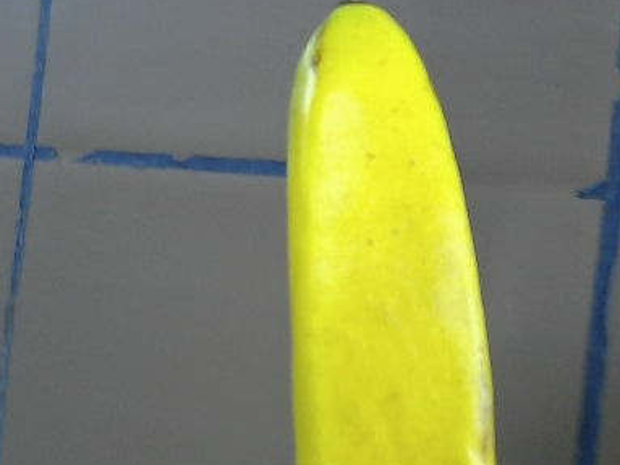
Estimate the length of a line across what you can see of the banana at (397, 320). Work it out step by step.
Real size ≈ 3.4 cm
Opposite edges: (291, 326), (482, 317)
Size in pixels = √((482 - 291)² + (326 - 317)²) = 191 px
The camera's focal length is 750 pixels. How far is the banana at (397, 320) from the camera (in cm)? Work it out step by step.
Distance = focal length × real size / size in pixels = 750 × 3.4 / 191 = 13.4 cm
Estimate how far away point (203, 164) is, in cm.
47.9
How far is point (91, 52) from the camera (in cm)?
52.3
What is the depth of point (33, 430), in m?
0.525
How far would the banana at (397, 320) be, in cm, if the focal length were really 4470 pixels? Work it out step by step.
Distance = focal length × real size / size in pixels = 4470 × 3.4 / 191 = 79.6 cm
